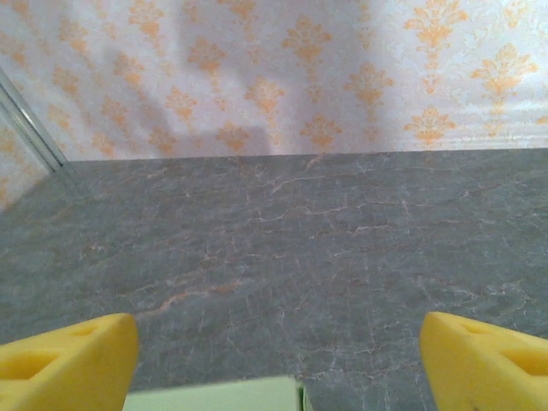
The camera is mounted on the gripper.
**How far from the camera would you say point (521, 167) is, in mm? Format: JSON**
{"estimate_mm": 380}

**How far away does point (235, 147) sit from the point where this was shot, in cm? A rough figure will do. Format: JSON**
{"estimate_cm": 54}

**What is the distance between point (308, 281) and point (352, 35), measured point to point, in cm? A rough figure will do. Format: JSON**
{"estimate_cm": 28}

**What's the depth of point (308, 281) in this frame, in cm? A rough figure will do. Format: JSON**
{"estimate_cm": 33}

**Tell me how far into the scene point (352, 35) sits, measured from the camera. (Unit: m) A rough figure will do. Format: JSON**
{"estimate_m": 0.38}

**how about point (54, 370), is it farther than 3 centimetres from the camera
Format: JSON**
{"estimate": true}

